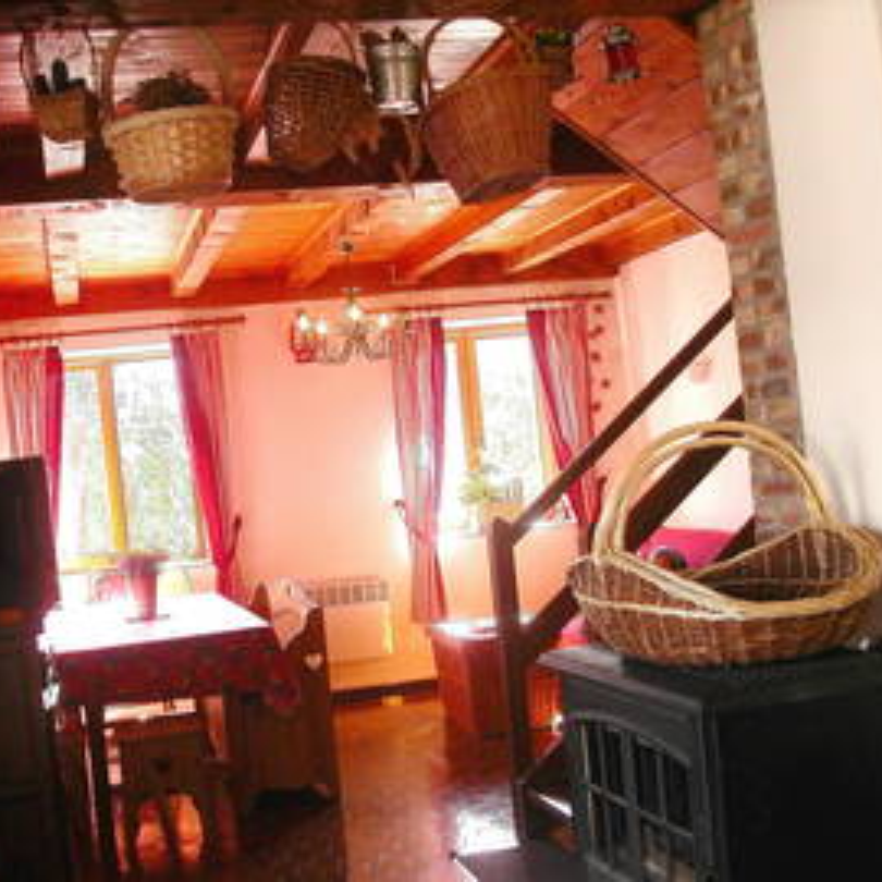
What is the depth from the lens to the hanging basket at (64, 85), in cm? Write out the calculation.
Opposite edges: (55, 27), (62, 144)
Physical span parallel to the image plane ≈ 28.6 cm
Apparent span = √((62 − 55)² + (144 − 27)²) = 117 px
Focal length ≈ 1290 px
Distance = focal length × physical span / apparent span = 1290 × 28.6 / 117 = 315.3 cm
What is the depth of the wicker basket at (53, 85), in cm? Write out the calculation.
Opposite edges: (55, 28), (63, 144)
Physical span parallel to the image plane ≈ 28.4 cm
Apparent span = √((63 − 55)² + (144 − 28)²) = 116 px
Distance = focal length × physical span / apparent span = 1290 × 28.4 / 116 = 315.8 cm
